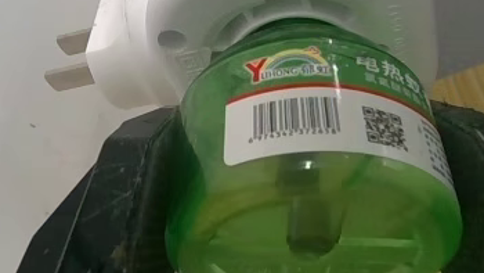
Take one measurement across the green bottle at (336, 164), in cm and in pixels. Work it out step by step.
Physical span ≈ 3.5 cm
Opposite edges: (185, 164), (445, 164)
Span in pixels = 445 - 185 = 260 px
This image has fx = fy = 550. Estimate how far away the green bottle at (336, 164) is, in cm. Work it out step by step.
Depth = focal length · physical span / span in pixels = 550 · 3.5 / 260 = 7.4 cm
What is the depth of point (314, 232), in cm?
7.2
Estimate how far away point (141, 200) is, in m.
0.068
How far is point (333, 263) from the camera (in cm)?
7.8
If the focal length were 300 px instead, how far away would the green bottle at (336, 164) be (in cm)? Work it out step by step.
Depth = focal length · physical span / span in pixels = 300 · 3.5 / 260 = 4.0 cm
